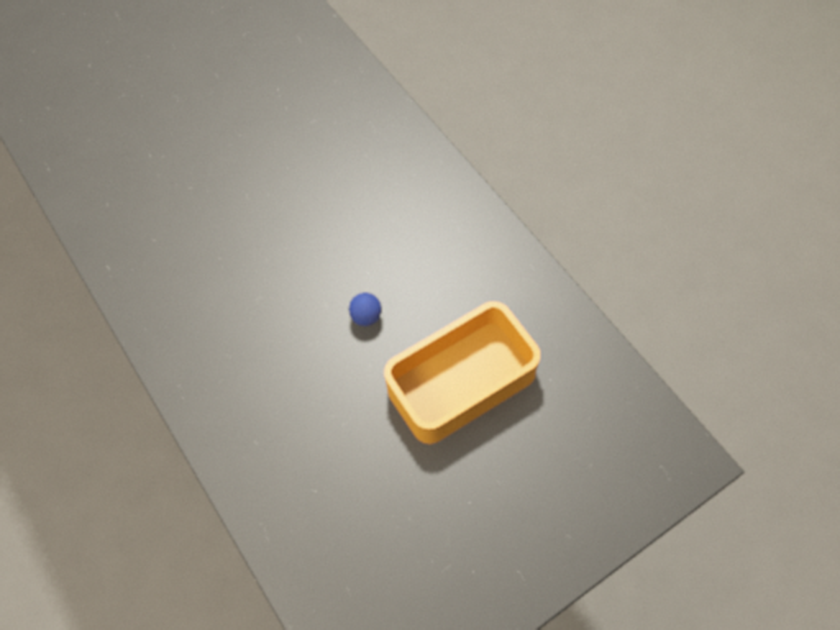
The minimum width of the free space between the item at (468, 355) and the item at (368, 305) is 6.8 cm.
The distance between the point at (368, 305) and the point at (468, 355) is 13.8 cm.
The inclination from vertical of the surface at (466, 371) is 90 deg.
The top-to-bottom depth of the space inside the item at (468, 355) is 4.7 cm.
